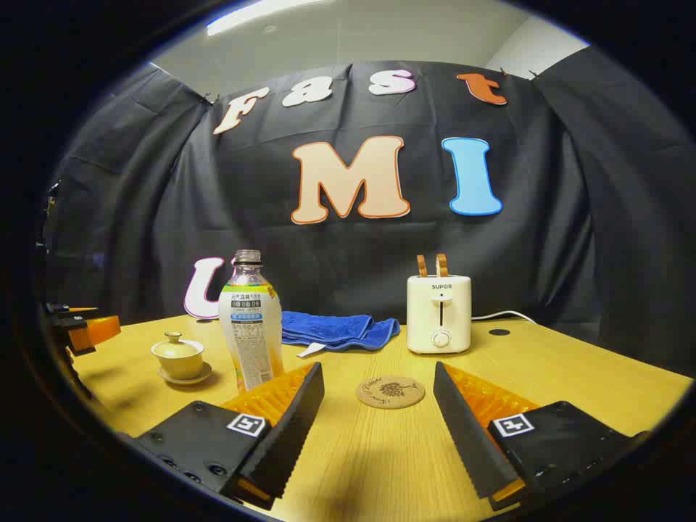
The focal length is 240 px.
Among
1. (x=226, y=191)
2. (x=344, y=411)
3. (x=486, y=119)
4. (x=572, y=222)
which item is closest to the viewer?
(x=344, y=411)

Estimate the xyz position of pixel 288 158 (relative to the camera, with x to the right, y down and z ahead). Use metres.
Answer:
(-0.255, -0.466, 0.843)

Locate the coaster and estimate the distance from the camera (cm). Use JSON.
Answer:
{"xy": [391, 391], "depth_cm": 28.5}

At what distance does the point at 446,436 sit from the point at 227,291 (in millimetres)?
287

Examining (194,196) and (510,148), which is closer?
(510,148)

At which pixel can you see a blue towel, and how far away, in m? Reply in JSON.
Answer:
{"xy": [336, 329], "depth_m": 0.577}

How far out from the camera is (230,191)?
90.3 centimetres

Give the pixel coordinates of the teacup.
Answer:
(178, 359)

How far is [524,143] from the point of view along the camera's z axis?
23.02 inches

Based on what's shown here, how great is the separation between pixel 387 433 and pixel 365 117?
107.0 cm

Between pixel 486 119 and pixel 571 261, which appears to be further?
pixel 486 119

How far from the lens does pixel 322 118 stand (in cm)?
83.3

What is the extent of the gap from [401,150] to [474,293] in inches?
24.31

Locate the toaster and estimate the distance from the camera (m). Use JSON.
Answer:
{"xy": [438, 313], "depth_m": 0.405}

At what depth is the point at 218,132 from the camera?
3.086 ft

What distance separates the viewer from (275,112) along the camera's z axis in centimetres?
86.8

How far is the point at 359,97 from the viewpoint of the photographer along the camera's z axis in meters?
0.812

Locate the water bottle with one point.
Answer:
(250,326)

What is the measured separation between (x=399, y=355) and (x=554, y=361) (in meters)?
0.318

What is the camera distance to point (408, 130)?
736mm

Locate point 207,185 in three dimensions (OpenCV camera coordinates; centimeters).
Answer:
(-68.9, -40.8, 92.5)

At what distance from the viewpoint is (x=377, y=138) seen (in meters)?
0.751
